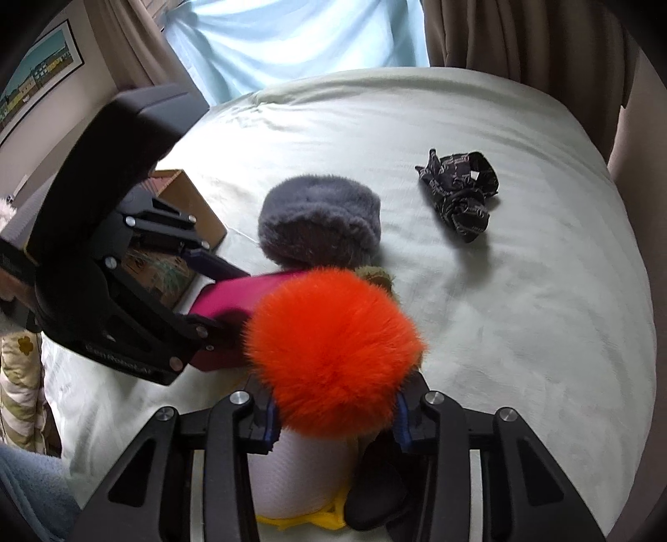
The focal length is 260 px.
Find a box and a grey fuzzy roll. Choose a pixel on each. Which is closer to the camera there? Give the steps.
Box: pixel (165, 275), depth: about 21.7 cm
Grey fuzzy roll: pixel (316, 221), depth: about 14.7 cm
Compare the depths: 14.7 < 21.7
Closer to the camera: grey fuzzy roll
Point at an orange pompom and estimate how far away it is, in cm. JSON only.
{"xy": [334, 349], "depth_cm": 8.0}
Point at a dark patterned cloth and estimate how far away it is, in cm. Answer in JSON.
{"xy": [459, 181], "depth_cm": 17.7}
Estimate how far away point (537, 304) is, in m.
0.139
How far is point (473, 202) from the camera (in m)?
0.158
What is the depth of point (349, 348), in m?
0.080
